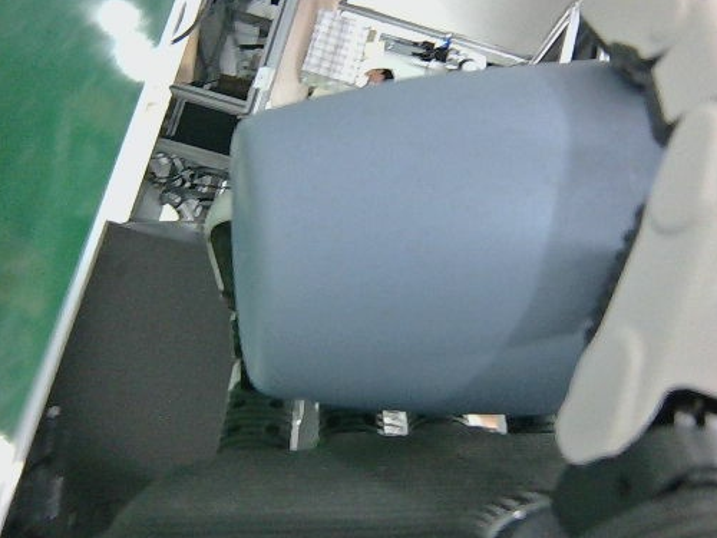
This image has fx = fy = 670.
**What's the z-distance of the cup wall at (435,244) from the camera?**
Somewhere near 0.096 m.

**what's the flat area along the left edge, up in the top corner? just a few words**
a shiny green surface

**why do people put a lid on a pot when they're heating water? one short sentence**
it keeps the heat in so the water boils faster.

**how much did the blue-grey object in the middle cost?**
i can't tell its price from a photo.

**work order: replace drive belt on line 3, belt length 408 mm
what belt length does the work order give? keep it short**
408 mm

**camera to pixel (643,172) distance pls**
Close to 0.094 m.

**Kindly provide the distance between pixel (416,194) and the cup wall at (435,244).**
The distance is about 0.008 m.

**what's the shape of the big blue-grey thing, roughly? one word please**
cylindrical

